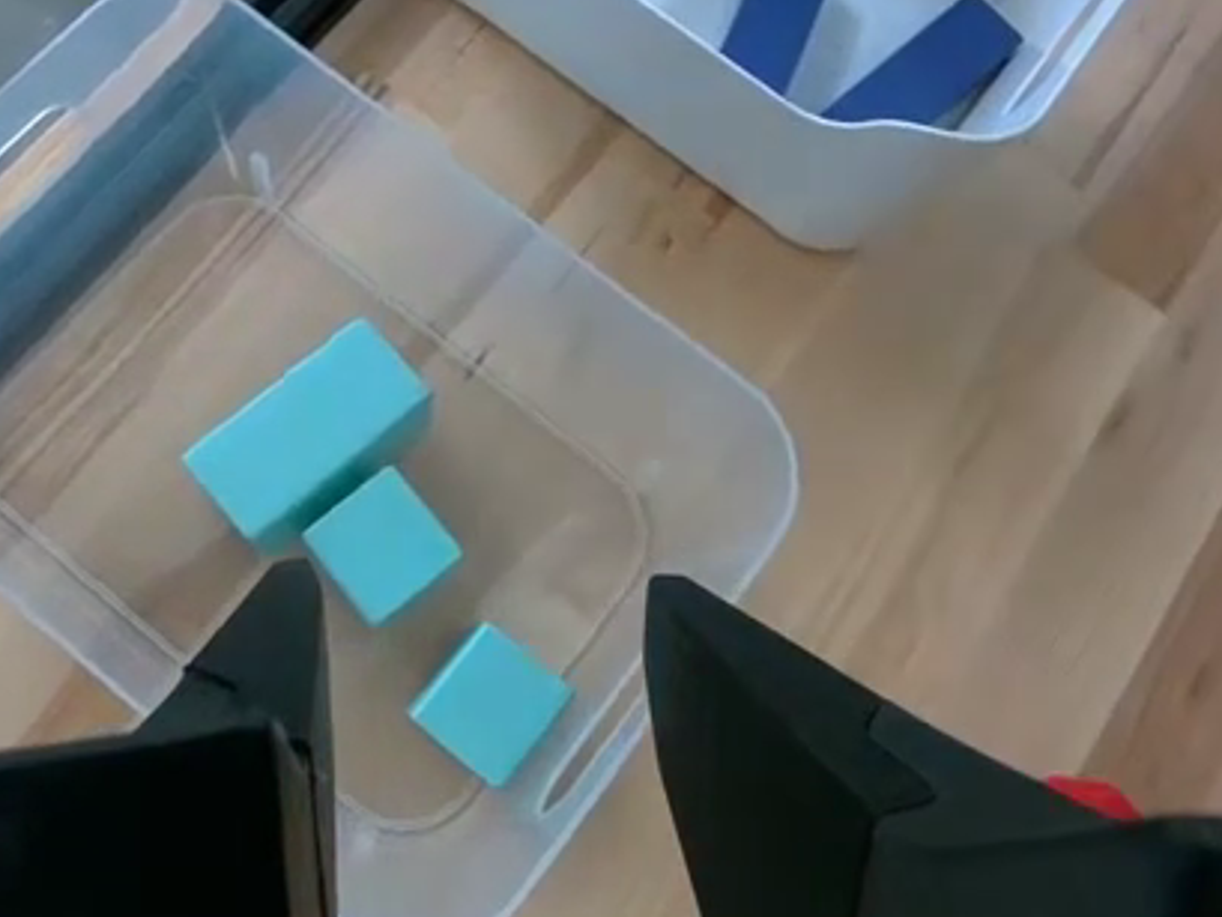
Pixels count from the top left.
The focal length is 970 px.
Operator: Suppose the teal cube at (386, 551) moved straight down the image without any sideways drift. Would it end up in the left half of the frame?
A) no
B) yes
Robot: B
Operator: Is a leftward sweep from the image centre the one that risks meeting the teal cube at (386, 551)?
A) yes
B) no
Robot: A
